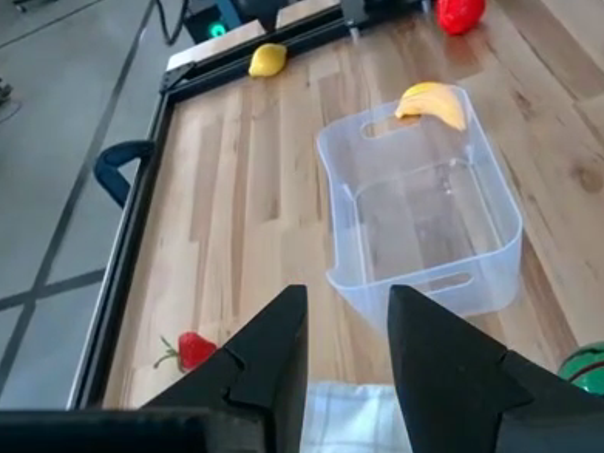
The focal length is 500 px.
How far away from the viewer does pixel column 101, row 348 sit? 51.8 centimetres
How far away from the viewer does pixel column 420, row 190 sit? 49.7 centimetres
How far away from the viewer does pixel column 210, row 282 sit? 53.5 centimetres
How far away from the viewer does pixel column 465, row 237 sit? 43.9 centimetres
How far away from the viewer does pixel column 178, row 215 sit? 63.5 centimetres
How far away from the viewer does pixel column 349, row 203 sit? 52.3 centimetres
